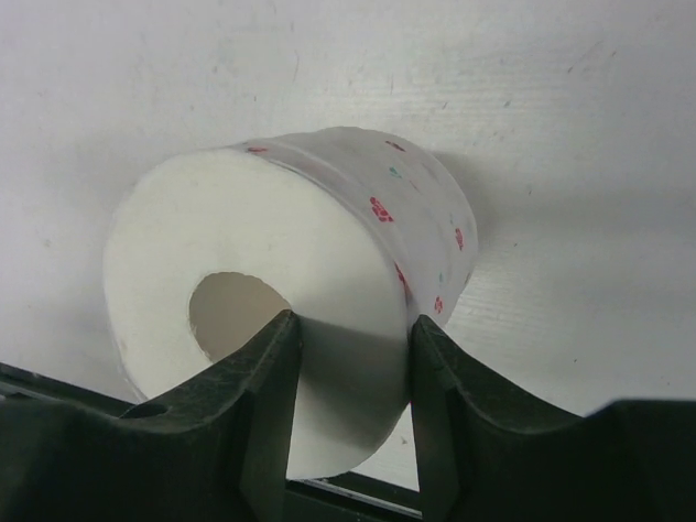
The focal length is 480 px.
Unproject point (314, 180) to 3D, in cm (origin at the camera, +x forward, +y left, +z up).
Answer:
(12.5, 0.9, 2.1)

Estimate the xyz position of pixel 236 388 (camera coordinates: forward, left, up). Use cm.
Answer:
(8.3, 1.9, -2.2)

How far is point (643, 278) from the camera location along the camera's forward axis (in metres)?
0.265

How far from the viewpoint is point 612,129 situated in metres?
0.256

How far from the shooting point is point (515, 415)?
6.8cm

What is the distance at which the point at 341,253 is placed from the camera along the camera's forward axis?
0.417 feet

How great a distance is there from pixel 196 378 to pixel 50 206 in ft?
1.395

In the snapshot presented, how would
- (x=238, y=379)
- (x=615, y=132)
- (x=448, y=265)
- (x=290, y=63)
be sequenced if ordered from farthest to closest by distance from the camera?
(x=290, y=63), (x=615, y=132), (x=448, y=265), (x=238, y=379)

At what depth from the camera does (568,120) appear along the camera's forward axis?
26.4 cm

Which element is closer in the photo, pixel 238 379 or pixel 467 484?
pixel 467 484

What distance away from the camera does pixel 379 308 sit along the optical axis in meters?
0.127

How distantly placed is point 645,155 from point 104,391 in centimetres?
47.8

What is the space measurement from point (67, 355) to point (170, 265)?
15.43 inches

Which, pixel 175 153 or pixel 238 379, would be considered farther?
pixel 175 153

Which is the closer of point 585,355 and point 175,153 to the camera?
point 585,355

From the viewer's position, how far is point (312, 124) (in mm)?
323

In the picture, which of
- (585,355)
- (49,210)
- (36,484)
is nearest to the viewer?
(36,484)

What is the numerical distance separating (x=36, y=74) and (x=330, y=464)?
429 millimetres

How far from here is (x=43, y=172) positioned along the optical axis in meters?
0.429

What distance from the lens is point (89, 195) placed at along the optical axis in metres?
0.414

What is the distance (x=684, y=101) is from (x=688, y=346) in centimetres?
13.4

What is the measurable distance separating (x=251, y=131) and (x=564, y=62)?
0.206 metres

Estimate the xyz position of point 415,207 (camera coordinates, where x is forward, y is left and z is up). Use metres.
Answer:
(0.169, -0.024, 0.019)
